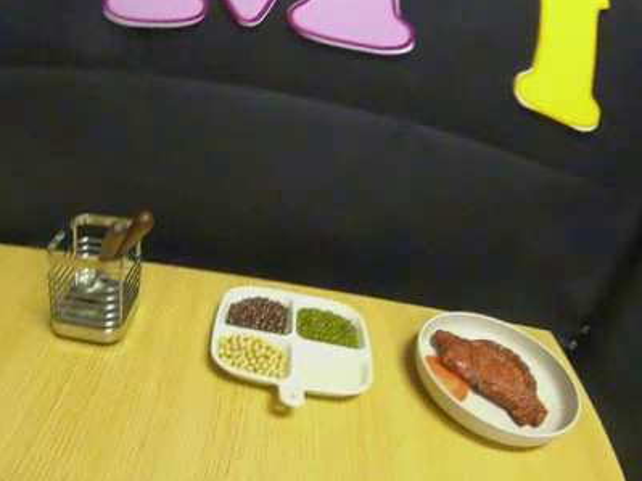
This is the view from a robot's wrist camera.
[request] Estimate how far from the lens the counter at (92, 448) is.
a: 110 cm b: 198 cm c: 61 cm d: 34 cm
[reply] d
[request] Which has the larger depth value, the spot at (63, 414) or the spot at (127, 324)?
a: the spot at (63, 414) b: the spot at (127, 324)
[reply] b
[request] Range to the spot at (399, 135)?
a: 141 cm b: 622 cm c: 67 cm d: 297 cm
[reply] c
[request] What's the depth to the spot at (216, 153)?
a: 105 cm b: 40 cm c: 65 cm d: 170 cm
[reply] c
